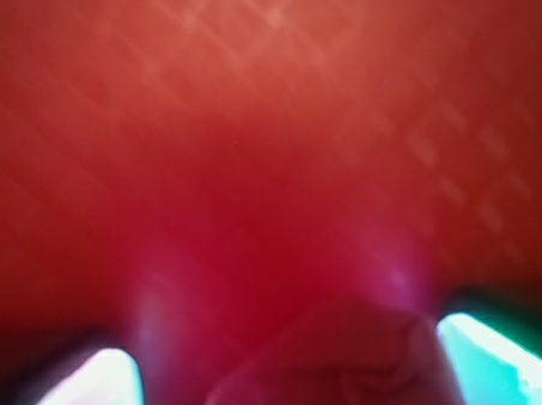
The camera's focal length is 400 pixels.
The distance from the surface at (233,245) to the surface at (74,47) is 47 millimeters.
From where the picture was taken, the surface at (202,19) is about 72 millimeters away.
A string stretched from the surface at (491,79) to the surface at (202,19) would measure 57 millimeters.
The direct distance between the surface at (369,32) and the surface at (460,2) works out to 20 millimeters.
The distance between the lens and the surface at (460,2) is 74 millimeters.
